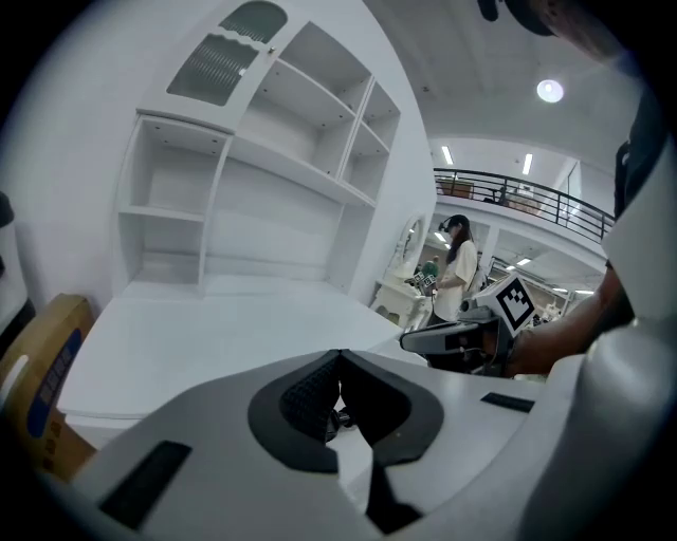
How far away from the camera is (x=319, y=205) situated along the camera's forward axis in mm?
860

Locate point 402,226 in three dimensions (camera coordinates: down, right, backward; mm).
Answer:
(-470, 681, -1583)

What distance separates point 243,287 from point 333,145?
0.73 m

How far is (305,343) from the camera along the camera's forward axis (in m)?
0.42

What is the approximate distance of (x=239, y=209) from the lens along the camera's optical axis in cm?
60.9

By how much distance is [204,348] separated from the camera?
271 mm

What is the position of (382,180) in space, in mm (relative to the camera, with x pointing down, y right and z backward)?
(-489, 238, -772)

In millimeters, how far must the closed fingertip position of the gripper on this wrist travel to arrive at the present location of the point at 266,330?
385

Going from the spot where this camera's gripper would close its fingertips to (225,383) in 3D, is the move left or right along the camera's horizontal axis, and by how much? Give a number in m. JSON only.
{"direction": "left", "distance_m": 0.061}

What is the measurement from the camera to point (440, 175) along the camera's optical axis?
3.69m

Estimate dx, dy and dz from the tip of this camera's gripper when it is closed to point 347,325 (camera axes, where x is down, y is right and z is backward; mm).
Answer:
(155, 28, -474)

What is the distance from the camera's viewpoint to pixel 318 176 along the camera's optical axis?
577mm

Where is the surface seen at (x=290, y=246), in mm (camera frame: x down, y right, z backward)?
(-132, -256, -836)

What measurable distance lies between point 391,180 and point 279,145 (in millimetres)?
948

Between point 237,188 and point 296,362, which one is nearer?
point 296,362

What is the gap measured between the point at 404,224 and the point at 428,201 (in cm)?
73.7

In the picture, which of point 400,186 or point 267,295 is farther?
point 400,186

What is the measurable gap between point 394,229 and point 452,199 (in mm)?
3223

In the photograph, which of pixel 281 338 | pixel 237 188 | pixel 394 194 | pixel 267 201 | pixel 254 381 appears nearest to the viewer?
pixel 254 381

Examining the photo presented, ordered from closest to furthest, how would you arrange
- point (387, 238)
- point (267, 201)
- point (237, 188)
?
point (237, 188) < point (267, 201) < point (387, 238)

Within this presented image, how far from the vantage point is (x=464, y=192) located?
10.884ft

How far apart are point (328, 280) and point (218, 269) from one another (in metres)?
0.63

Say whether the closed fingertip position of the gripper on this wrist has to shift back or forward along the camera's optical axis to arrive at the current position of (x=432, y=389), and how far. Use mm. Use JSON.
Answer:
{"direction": "back", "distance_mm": 55}

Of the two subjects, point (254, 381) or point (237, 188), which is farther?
point (237, 188)

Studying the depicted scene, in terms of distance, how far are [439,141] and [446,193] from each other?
1911mm

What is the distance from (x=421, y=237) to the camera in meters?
1.96

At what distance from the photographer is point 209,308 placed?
0.40m
